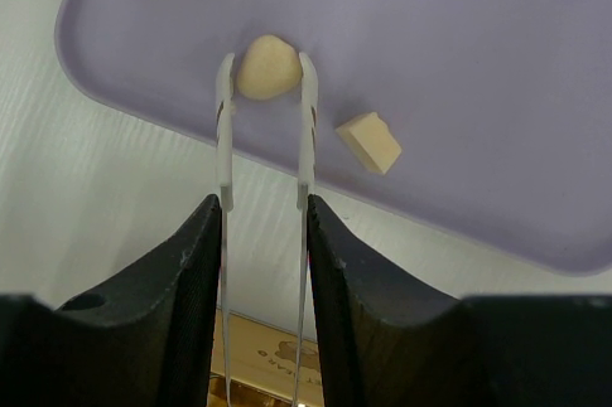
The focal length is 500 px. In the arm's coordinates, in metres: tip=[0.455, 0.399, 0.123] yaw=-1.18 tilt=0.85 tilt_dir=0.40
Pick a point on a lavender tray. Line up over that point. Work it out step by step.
Lavender tray: at (524, 19)
Where the gripper would land: (266, 170)
Offset right in the picture ≈ 0.131 m
Offset up in the picture ≈ 0.077 m
Picture right, in the arm's axes = (cos(yaw), sin(yaw)) = (cos(-1.18), sin(-1.18)) = (0.381, -0.925)
Picture up, in the arm's axes = (-sin(yaw), cos(yaw)) = (0.925, 0.381)
Move = offset right × picture right + offset up × picture up = 0.131 × (0.381, -0.925) + 0.077 × (0.925, 0.381) = (0.121, -0.092) m
Target = tip + move = (0.455, 0.399) + (0.121, -0.092) = (0.576, 0.307) m
Distance to move = √(0.121² + (-0.092)²) = 0.152 m
Lined up before the move (within 0.02 m)? 0.152 ≥ 0.02, so no
